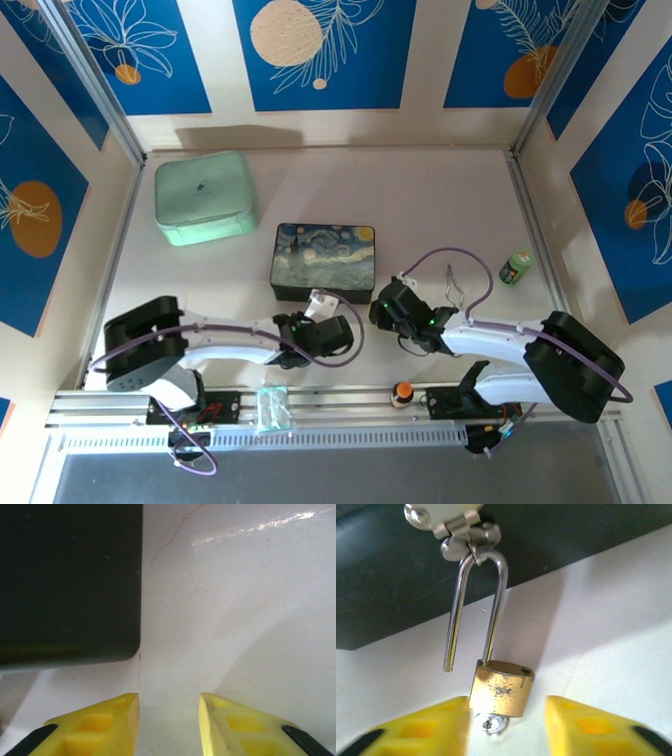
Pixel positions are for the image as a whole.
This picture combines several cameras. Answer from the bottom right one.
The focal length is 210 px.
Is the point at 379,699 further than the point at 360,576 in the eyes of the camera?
Yes

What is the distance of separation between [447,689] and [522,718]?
0.049 meters

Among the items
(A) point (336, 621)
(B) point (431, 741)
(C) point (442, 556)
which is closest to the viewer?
(B) point (431, 741)

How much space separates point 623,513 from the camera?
0.316ft

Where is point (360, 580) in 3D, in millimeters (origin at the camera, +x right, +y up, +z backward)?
(-56, 19, -80)

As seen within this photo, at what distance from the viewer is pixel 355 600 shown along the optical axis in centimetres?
9.1

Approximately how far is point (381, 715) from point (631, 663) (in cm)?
15.5

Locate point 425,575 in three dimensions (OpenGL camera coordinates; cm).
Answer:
(-3.4, 2.3, -8.9)

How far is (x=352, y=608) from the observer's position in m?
0.096

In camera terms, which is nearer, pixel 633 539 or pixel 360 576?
pixel 360 576

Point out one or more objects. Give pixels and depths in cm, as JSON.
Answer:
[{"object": "small silvery key", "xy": [492, 724], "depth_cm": 11.9}, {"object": "padlock", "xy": [502, 685], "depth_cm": 10.1}]

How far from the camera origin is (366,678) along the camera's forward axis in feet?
0.458

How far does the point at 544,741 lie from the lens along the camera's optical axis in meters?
0.112

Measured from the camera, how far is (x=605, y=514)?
3.63 inches

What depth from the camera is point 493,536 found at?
0.075 metres

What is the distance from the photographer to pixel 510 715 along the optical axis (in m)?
0.106

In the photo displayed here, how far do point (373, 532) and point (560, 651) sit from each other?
101 millimetres

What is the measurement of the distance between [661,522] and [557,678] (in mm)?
106
